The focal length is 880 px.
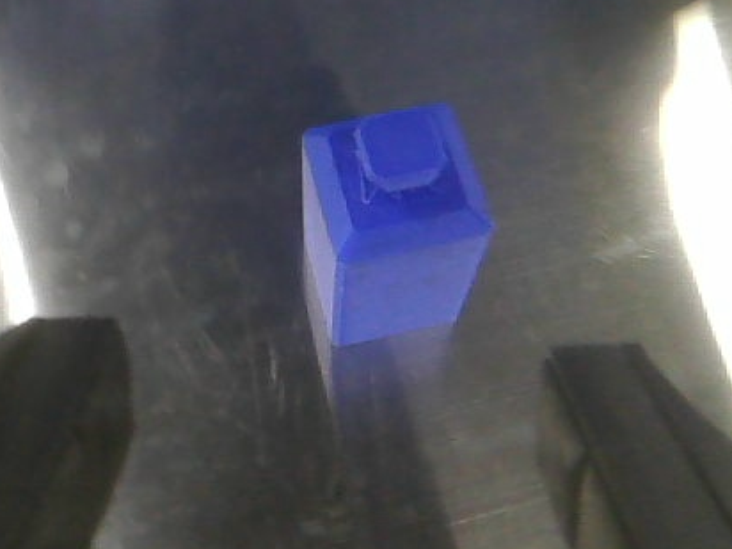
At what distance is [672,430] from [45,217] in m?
0.262

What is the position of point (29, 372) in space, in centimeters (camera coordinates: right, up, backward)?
(-3.9, -1.1, -10.2)

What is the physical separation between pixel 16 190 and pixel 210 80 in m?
0.085

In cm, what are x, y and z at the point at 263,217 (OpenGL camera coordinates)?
(-3.7, 2.0, -31.5)

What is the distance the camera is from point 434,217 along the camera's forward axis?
9.33 inches

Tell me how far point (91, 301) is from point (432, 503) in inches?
5.12

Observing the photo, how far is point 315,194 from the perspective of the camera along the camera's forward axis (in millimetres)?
248

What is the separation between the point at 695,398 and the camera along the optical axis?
0.298 m

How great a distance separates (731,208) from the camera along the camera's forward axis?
1.085ft

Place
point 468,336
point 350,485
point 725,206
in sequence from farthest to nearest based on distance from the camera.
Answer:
point 725,206 > point 468,336 > point 350,485

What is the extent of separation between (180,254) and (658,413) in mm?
229

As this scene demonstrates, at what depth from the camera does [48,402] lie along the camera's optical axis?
0.098 meters

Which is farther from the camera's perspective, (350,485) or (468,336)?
(468,336)

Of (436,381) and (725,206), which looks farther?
(725,206)

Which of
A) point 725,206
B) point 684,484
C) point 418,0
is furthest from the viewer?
point 418,0

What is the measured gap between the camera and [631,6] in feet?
1.225

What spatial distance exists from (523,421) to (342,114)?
0.133 metres

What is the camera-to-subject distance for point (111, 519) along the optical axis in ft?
0.881

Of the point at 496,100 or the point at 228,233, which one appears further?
the point at 496,100

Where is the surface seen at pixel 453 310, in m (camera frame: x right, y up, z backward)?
(0.029, -0.011, -0.291)

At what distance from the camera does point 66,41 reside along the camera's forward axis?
348 millimetres

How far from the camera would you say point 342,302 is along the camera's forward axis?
0.262 meters

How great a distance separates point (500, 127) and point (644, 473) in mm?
260
